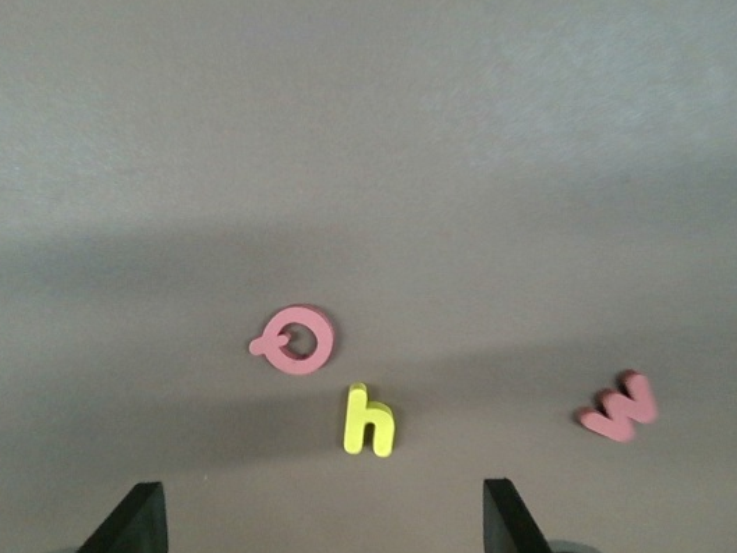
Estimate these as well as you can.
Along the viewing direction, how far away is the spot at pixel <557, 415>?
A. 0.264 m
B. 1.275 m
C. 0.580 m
A
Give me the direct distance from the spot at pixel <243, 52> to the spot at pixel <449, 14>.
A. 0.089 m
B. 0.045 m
A
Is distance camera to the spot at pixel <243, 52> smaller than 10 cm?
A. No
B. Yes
A
